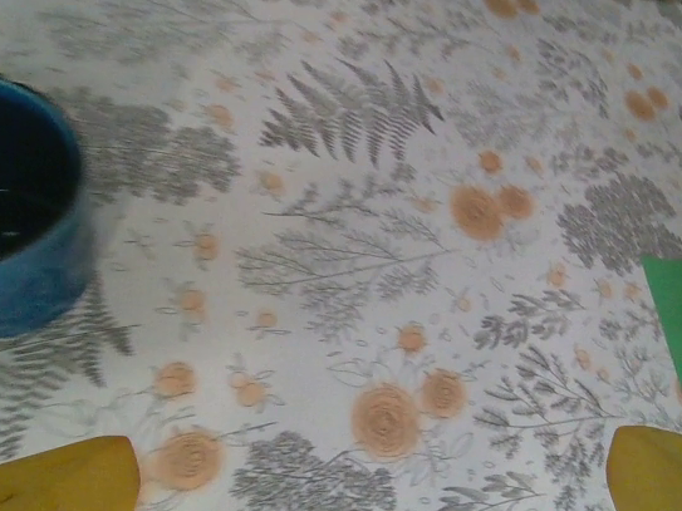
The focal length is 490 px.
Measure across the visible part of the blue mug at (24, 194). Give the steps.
True size ≈ 10.7 cm
Edge pixels: (24, 87), (24, 332)
Apparent size = 332 − 87 = 245 px
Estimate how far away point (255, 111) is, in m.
0.333
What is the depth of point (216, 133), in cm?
31.5
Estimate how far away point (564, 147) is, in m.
0.437
